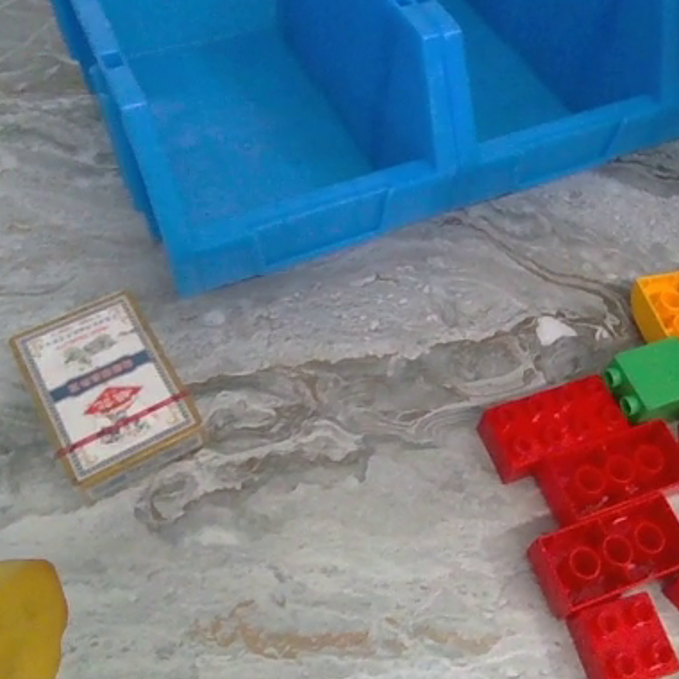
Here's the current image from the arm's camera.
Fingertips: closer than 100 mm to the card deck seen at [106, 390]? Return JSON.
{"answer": false}
